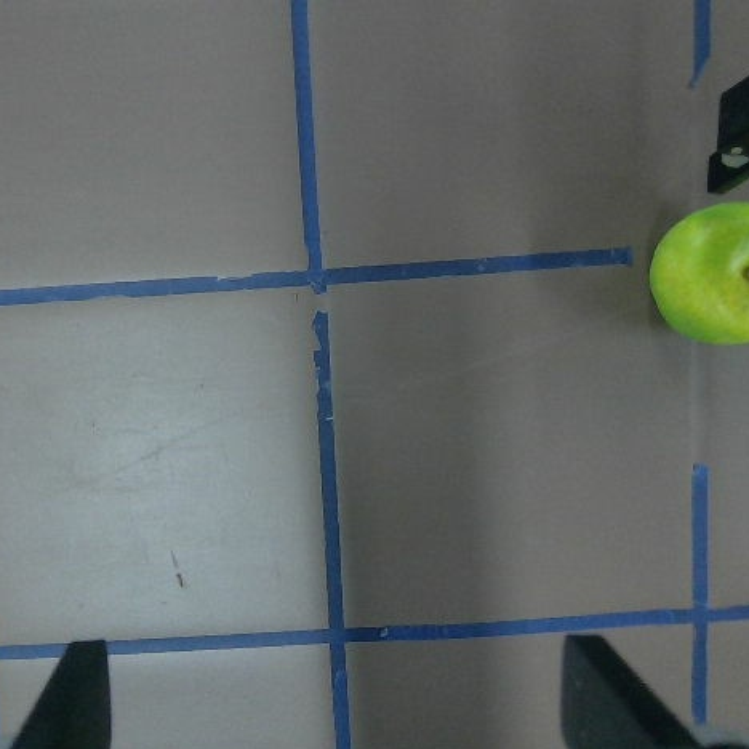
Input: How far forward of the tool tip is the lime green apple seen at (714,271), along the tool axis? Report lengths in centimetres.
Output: 25.2 cm
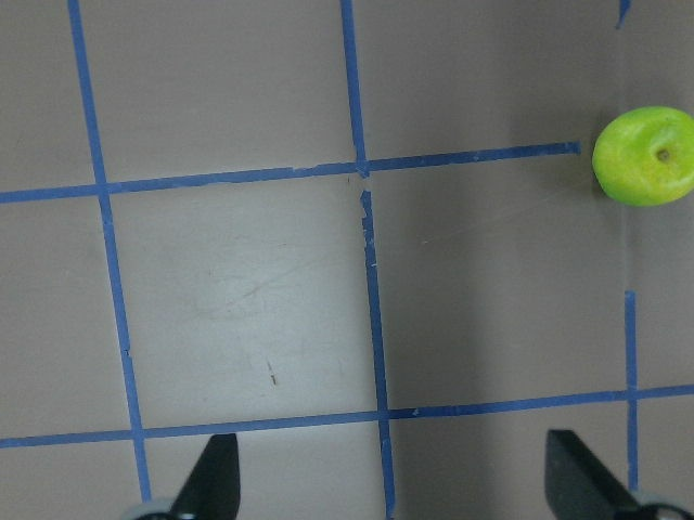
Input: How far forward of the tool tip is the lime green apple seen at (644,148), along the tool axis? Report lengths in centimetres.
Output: 24.5 cm
